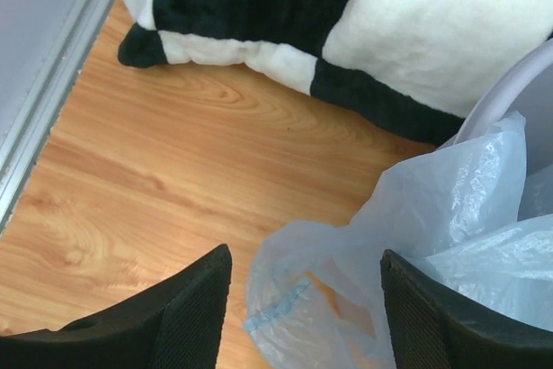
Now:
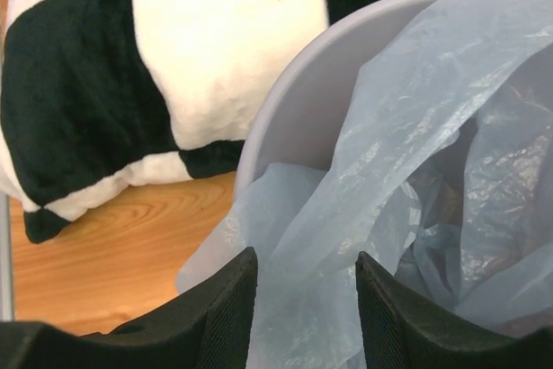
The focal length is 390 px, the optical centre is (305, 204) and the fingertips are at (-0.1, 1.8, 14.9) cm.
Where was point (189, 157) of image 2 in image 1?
[324, 70]
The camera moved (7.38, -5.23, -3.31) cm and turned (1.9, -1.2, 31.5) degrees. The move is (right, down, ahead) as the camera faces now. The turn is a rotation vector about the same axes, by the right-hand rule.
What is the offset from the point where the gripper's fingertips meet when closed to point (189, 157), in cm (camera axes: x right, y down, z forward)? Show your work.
In image 1: (324, 70)
Lens distortion: small
Corrected for the turn = (324, 70) rotated by (-1.9, 1.2, -31.5) degrees = (263, 91)
Shift in x = 263 − 189 = 74 px
Pixels from centre = 263 − 305 = -42 px
Depth = (focal length × move right − pixels from centre × move ahead) ÷ shift = (390 × 7.38 − (-42) × (-3.31)) ÷ 74 = (2878.2 − 139.02) ÷ 74 = 2739.18 ÷ 74 = 37.0 cm
Right of the camera = (x − centre x) × depth ÷ focal length = (189 − 305) × 37.0 ÷ 390 = -11.0 cm
Down from the camera = (y − centre y) × depth ÷ focal length = (157 − 204) × 37.0 ÷ 390 = -4.5 cm
Offset = (right, down, depth) − fingertips = (-11.0, -4.5, 37.0) − (-0.1, 1.8, 14.9) = (-10.9, -6.3, 22.1) cm
Between the fingers? no
